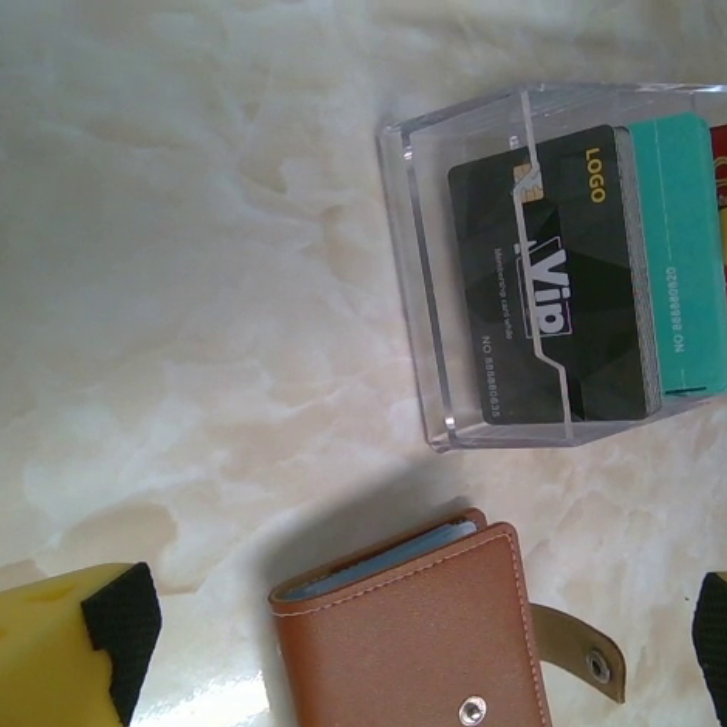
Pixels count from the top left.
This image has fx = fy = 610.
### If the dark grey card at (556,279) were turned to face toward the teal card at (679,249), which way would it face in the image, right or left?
right

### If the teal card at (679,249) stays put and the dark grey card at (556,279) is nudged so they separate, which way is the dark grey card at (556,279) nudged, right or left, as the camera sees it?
left

